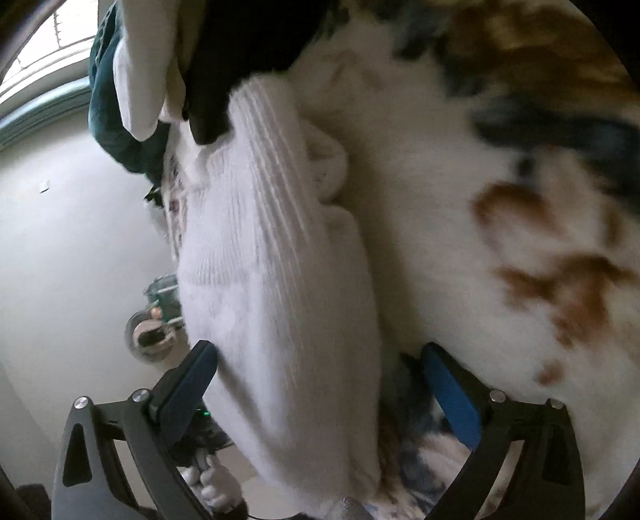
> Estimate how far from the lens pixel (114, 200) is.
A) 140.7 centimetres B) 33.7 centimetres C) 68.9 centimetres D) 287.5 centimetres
A
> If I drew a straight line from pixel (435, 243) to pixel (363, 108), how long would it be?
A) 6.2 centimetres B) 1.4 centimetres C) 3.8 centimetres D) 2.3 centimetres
A
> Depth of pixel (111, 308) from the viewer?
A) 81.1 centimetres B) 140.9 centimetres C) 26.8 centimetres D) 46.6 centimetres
B
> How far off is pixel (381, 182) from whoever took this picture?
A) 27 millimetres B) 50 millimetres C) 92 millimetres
C
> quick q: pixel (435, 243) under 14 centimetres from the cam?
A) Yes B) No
A
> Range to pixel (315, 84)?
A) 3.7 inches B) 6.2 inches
A
